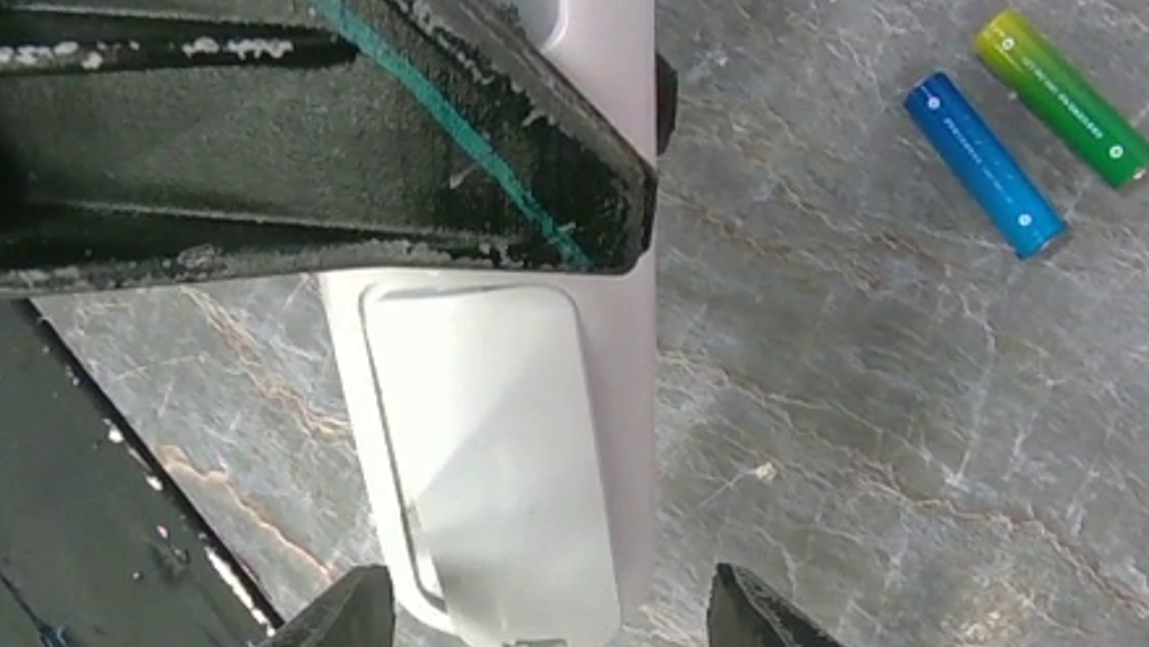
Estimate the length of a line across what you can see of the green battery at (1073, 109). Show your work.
True size: about 4.3 cm
Opposite edges: (988, 24), (1140, 176)
Size in the image = sqrt((1140 - 988)^2 + (176 - 24)^2) = 215 px
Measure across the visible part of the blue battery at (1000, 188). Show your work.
True size: about 4.3 cm
Opposite edges: (918, 83), (1046, 246)
Size in the image = sqrt((1046 - 918)^2 + (246 - 83)^2) = 207 px
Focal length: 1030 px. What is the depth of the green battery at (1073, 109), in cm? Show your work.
Depth = focal length * true size / size in the image = 1030 * 4.3 / 215 = 20.6 cm
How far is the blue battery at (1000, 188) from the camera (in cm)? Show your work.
Depth = focal length * true size / size in the image = 1030 * 4.3 / 207 = 21.4 cm
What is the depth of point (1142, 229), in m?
0.209
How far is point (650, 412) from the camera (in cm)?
14.5
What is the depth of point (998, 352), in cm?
21.9
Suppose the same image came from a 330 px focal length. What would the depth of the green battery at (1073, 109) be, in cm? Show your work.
Depth = focal length * true size / size in the image = 330 * 4.3 / 215 = 6.6 cm
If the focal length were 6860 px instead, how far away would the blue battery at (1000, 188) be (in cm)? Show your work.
Depth = focal length * true size / size in the image = 6860 * 4.3 / 207 = 142.5 cm
